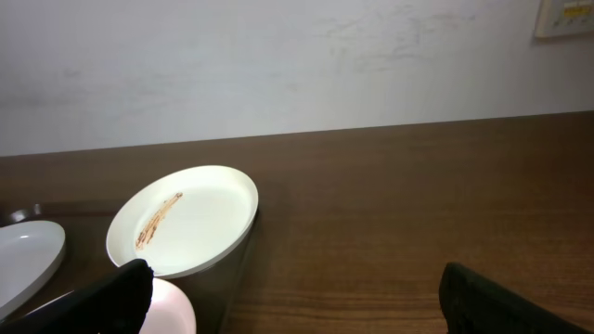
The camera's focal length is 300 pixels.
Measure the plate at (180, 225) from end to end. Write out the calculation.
True size ≈ 18.5 cm
Edges: (112, 259), (255, 187)
Apparent size = sqrt((255 - 112)^2 + (259 - 187)^2) = 160 px
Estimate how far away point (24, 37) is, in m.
0.589
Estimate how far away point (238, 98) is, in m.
0.604
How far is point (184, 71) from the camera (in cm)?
58.9
